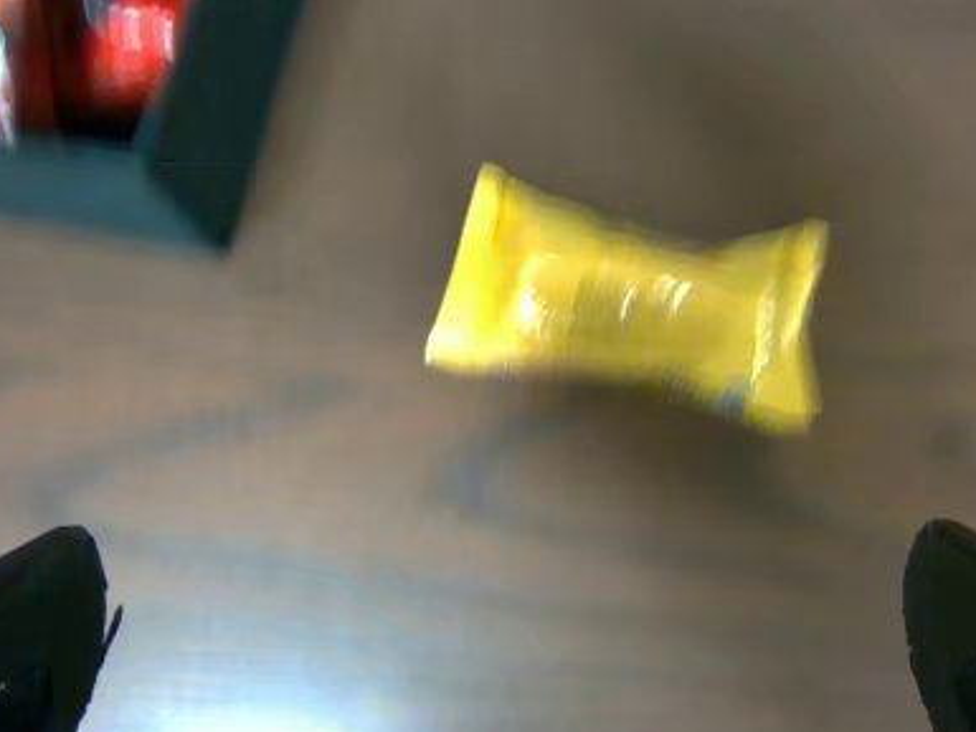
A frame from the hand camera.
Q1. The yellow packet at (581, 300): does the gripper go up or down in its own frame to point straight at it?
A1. Down.

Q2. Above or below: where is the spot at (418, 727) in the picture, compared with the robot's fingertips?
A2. Below.

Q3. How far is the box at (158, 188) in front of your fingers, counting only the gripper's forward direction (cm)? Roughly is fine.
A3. 15 centimetres.

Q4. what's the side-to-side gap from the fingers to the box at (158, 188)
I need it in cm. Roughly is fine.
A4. Left by 10 centimetres.

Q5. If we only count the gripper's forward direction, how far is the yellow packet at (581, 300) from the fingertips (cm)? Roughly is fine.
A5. 17 centimetres.

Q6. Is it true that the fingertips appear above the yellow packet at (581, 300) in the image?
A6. No.

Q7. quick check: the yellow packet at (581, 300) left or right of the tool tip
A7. Right.

